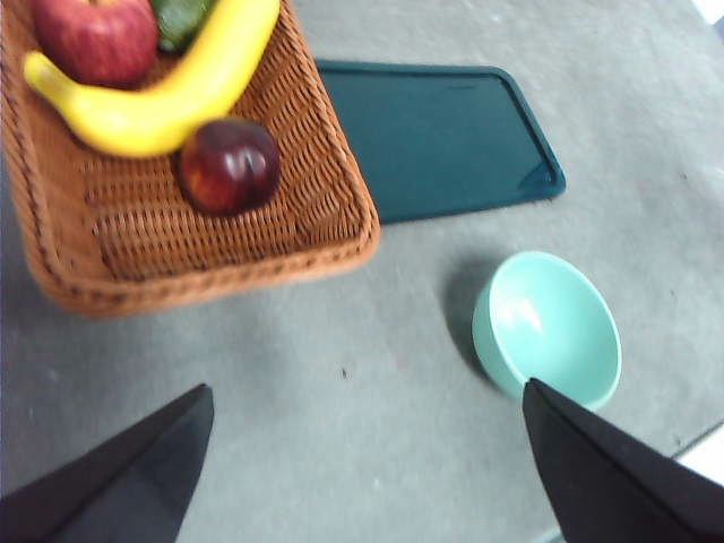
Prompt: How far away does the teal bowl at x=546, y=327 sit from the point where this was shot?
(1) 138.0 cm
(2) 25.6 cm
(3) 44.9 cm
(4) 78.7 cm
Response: 3

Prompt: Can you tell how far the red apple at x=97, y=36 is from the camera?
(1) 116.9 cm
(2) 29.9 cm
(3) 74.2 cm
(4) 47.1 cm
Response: 2

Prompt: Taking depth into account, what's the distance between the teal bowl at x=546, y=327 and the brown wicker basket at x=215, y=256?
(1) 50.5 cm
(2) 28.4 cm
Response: 2

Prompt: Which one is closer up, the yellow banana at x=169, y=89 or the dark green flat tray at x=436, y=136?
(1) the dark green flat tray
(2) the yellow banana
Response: 2

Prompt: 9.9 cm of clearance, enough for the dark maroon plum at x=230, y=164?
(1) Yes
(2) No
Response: 1

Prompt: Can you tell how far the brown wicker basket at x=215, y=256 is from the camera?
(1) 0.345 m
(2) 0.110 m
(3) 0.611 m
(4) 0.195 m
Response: 1

